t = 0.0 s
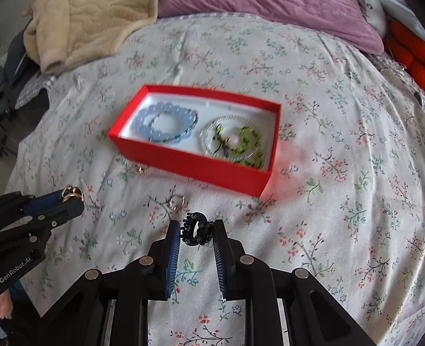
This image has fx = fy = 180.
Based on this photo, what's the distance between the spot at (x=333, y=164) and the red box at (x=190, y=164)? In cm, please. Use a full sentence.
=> Taking depth into account, the spot at (x=333, y=164) and the red box at (x=190, y=164) are 18.3 cm apart.
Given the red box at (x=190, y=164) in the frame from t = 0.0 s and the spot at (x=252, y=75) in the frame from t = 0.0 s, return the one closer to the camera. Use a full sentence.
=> In the comparison between the red box at (x=190, y=164) in the frame from t = 0.0 s and the spot at (x=252, y=75) in the frame from t = 0.0 s, the closer to the camera is the red box at (x=190, y=164) in the frame from t = 0.0 s.
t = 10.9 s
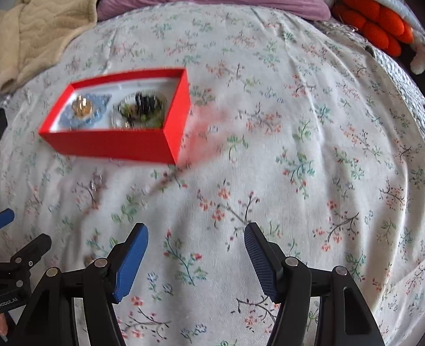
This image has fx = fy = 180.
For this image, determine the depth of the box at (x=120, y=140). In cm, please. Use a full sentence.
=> The camera depth at the box at (x=120, y=140) is 15.2 cm.
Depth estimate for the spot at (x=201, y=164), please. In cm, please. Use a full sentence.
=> The z-distance from the camera to the spot at (x=201, y=164) is 17.6 cm.
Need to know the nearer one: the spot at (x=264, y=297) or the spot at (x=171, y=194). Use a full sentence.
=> Between the spot at (x=171, y=194) and the spot at (x=264, y=297), the nearer to the camera turns out to be the spot at (x=264, y=297).
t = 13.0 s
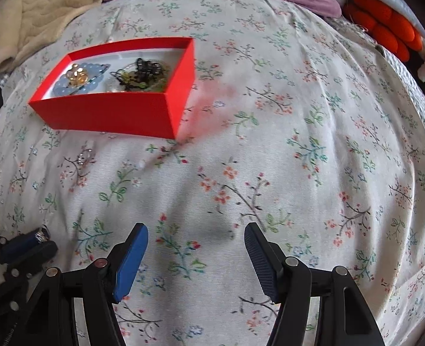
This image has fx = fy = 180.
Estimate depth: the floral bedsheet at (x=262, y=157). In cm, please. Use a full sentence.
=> The floral bedsheet at (x=262, y=157) is at a depth of 15.0 cm.
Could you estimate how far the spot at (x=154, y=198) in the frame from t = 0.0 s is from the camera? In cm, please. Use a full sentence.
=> The camera is separated from the spot at (x=154, y=198) in the frame from t = 0.0 s by 20.2 cm.
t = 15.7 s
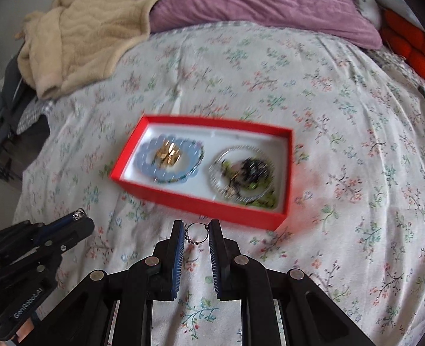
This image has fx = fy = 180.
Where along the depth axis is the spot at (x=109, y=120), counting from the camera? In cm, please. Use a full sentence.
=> The camera sees the spot at (x=109, y=120) at a depth of 30.0 cm.
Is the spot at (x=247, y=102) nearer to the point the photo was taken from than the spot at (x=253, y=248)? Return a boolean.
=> false
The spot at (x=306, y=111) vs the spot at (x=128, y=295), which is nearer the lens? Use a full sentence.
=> Of the spot at (x=306, y=111) and the spot at (x=128, y=295), nearest the camera position is the spot at (x=128, y=295).
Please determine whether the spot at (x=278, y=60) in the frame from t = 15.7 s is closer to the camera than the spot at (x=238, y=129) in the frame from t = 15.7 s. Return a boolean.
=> false
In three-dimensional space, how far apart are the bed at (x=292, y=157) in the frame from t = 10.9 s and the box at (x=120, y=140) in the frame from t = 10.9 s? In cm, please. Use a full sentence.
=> The box at (x=120, y=140) in the frame from t = 10.9 s lies at a distance from the bed at (x=292, y=157) in the frame from t = 10.9 s of about 17.4 cm.
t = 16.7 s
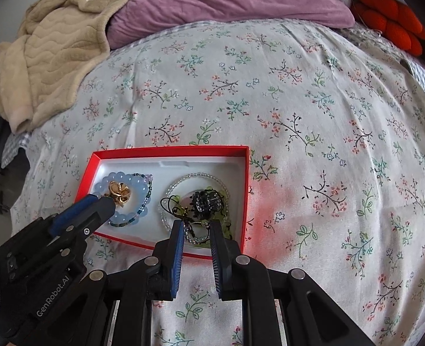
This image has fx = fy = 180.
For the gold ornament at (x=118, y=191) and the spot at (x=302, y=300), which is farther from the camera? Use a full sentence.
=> Of the two, the gold ornament at (x=118, y=191) and the spot at (x=302, y=300), the farther is the gold ornament at (x=118, y=191).
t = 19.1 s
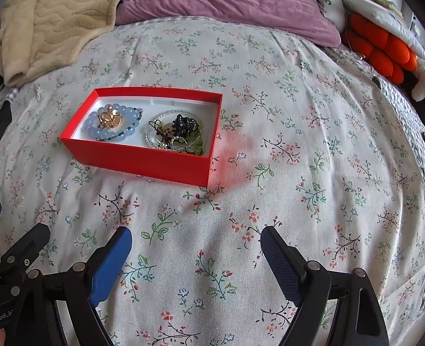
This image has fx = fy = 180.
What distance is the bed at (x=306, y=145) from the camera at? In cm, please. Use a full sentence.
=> Relative to the camera, the bed at (x=306, y=145) sits at a depth of 23.0 cm.
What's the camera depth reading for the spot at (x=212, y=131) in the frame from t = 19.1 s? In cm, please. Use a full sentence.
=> From where the picture was taken, the spot at (x=212, y=131) in the frame from t = 19.1 s is about 18.5 cm away.
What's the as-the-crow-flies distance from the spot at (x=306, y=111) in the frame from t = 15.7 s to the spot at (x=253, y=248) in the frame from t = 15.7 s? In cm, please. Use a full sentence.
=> The spot at (x=253, y=248) in the frame from t = 15.7 s lies at a distance from the spot at (x=306, y=111) in the frame from t = 15.7 s of about 20.7 cm.
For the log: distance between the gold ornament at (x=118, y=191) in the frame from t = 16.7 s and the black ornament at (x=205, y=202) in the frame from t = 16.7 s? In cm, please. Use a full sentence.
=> The Euclidean distance from the gold ornament at (x=118, y=191) in the frame from t = 16.7 s to the black ornament at (x=205, y=202) in the frame from t = 16.7 s measures 9.3 cm.
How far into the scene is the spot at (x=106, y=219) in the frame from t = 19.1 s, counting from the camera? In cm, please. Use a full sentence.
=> Measured from the camera, the spot at (x=106, y=219) in the frame from t = 19.1 s is 17.2 cm away.
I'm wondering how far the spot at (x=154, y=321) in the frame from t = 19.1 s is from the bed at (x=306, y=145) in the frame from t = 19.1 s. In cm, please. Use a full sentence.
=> Measured in 3D, the distance from the bed at (x=306, y=145) in the frame from t = 19.1 s to the spot at (x=154, y=321) in the frame from t = 19.1 s is 27.9 cm.
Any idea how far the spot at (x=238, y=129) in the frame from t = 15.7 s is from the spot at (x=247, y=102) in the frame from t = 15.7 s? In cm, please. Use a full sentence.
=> The distance separating the spot at (x=238, y=129) in the frame from t = 15.7 s and the spot at (x=247, y=102) in the frame from t = 15.7 s is roughly 9.6 cm.
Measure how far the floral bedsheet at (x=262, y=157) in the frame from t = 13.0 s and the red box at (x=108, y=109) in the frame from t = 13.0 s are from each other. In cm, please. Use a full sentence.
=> A string stretched from the floral bedsheet at (x=262, y=157) in the frame from t = 13.0 s to the red box at (x=108, y=109) in the frame from t = 13.0 s would measure 13.6 cm.
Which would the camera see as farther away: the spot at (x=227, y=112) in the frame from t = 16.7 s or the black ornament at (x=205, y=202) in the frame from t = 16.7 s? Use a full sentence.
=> Between the spot at (x=227, y=112) in the frame from t = 16.7 s and the black ornament at (x=205, y=202) in the frame from t = 16.7 s, the object deeper in the scene is the spot at (x=227, y=112) in the frame from t = 16.7 s.
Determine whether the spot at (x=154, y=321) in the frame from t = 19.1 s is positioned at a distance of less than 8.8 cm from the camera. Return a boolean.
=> false
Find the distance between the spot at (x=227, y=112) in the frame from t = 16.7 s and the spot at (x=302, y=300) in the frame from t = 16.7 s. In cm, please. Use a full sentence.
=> As the crow flies, the spot at (x=227, y=112) in the frame from t = 16.7 s to the spot at (x=302, y=300) in the frame from t = 16.7 s is 22.4 cm.
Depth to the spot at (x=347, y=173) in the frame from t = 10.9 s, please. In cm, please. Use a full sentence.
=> Looking through the camera, the spot at (x=347, y=173) in the frame from t = 10.9 s is about 17.0 cm away.
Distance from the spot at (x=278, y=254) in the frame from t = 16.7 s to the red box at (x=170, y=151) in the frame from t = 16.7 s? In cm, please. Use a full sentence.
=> In the real scene, the red box at (x=170, y=151) in the frame from t = 16.7 s and the spot at (x=278, y=254) in the frame from t = 16.7 s are separated by 14.0 cm, point to point.
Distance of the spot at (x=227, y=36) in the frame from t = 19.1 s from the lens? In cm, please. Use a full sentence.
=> The camera sees the spot at (x=227, y=36) in the frame from t = 19.1 s at a depth of 32.5 cm.
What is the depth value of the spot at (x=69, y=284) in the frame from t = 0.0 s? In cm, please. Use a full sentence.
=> The camera is separated from the spot at (x=69, y=284) in the frame from t = 0.0 s by 14.7 cm.
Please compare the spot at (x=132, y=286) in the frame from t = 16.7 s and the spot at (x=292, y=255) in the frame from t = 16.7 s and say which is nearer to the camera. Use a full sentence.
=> Of the spot at (x=132, y=286) in the frame from t = 16.7 s and the spot at (x=292, y=255) in the frame from t = 16.7 s, nearest the camera position is the spot at (x=132, y=286) in the frame from t = 16.7 s.
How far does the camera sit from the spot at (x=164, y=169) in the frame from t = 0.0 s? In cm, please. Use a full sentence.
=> The estimated depth of the spot at (x=164, y=169) in the frame from t = 0.0 s from the camera is 21.3 cm.
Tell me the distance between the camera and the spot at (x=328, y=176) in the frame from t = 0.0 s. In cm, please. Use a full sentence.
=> The distance between the lens and the spot at (x=328, y=176) in the frame from t = 0.0 s is 19.3 cm.
